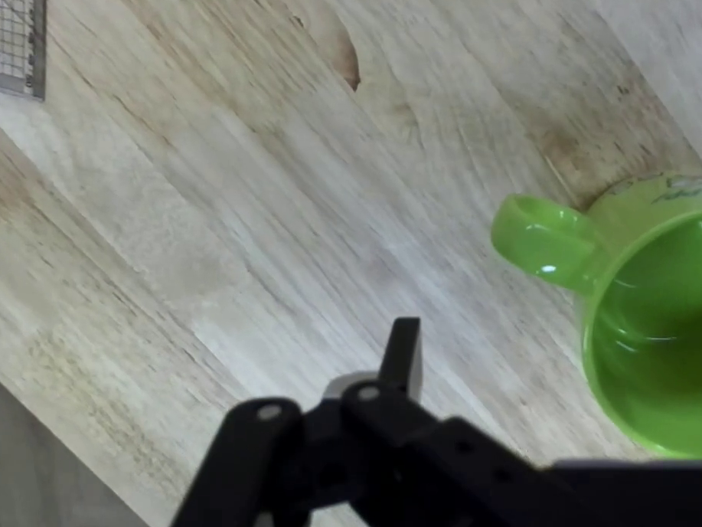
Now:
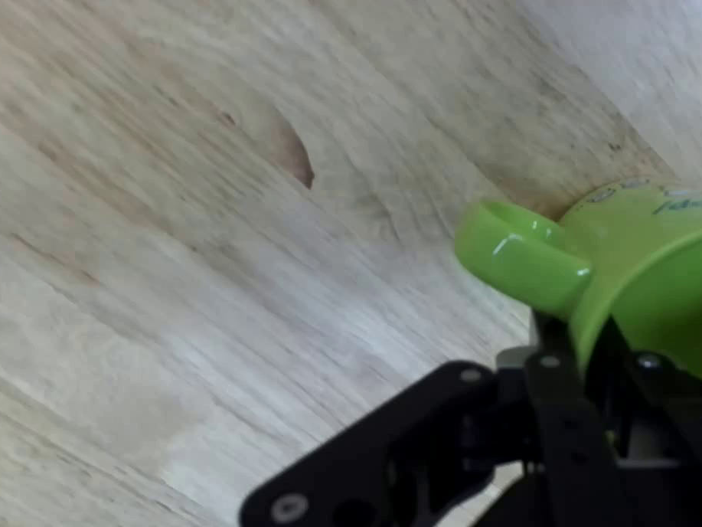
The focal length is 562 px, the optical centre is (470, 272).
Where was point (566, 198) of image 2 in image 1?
[573, 130]
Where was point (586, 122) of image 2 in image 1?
[599, 64]
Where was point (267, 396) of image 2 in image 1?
[291, 272]
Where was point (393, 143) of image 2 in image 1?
[429, 60]
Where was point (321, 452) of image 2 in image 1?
on the gripper
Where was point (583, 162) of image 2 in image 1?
[593, 100]
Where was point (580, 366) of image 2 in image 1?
on the gripper
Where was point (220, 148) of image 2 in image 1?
[288, 45]
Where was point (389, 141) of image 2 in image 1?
[426, 57]
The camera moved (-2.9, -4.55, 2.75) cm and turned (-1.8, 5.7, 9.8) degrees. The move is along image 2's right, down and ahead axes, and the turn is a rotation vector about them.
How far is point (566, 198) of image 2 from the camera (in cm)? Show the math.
Same point in image 1: (573, 130)
Lens distortion: small
Without the rotation = (573, 130) rotated by (1.8, -5.7, -9.8) degrees = (490, 102)
Disparity in y = 102 - 198 = -96 px
Pixels from centre = 102 - 272 = -170 px
Depth = (focal length × move down - pixels from centre × move ahead) / disparity = (562 × (-4.55) - (-170) × 2.75) / (-96) = (-2557.1 - (-467.5)) / (-96) = -2089.6 / (-96) = 21.8 cm
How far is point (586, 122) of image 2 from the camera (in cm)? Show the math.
Same point in image 1: (599, 64)
Lens distortion: small
Without the rotation = (599, 64) rotated by (1.8, -5.7, -9.8) degrees = (504, 33)
Disparity in y = 33 - 122 = -89 px
Pixels from centre = 33 - 272 = -239 px
Depth = (focal length × move down - pixels from centre × move ahead) / disparity = (562 × (-4.55) - (-239) × 2.75) / (-89) = (-2557.1 - (-657.25)) / (-89) = -1899.85 / (-89) = 21.3 cm
